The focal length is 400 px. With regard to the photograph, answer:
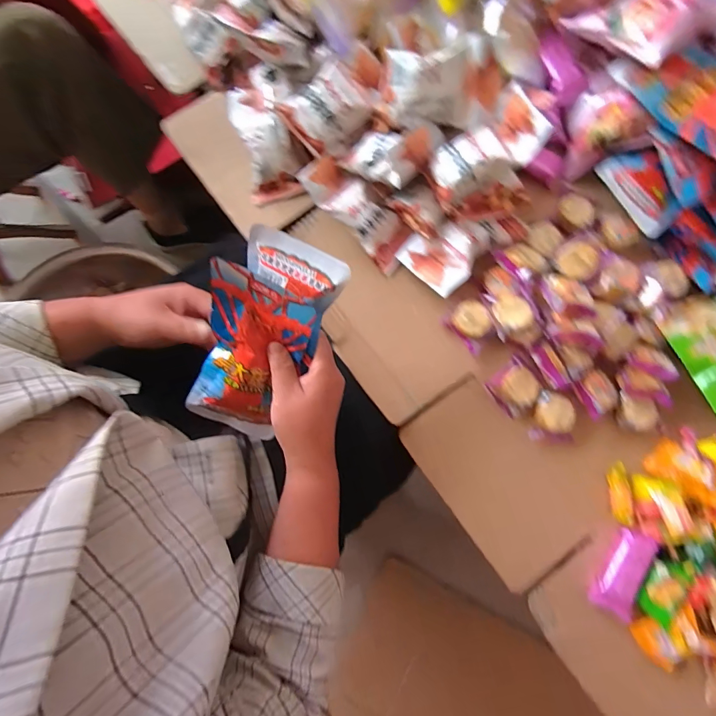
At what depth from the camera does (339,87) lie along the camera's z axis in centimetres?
44.4

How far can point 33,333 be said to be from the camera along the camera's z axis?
1.253ft

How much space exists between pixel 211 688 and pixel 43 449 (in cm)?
18.1

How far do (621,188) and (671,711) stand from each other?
572 millimetres

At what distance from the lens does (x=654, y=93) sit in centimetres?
43.1

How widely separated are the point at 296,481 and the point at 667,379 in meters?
0.404

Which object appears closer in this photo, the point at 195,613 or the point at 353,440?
the point at 195,613

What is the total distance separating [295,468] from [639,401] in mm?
392

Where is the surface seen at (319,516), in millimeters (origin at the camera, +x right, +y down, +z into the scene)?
(-36, 147, 371)

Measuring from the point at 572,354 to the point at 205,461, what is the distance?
0.398 metres

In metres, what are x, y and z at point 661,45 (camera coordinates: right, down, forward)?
(0.301, -0.311, 0.396)

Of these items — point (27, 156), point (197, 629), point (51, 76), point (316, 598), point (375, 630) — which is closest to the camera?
point (197, 629)

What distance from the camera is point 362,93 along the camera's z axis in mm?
462

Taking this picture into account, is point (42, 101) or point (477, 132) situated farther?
point (42, 101)

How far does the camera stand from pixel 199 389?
1.348ft

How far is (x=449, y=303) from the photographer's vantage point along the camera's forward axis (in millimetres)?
473

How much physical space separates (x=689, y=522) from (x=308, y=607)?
0.403 meters

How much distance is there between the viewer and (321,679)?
33.7 centimetres

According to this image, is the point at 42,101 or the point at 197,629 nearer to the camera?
the point at 197,629

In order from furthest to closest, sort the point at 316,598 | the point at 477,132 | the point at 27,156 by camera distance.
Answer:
1. the point at 27,156
2. the point at 477,132
3. the point at 316,598

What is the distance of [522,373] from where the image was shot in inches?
17.97

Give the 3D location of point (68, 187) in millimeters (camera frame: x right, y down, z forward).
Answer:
(-797, -469, 1099)

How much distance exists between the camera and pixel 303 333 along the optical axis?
0.352 metres
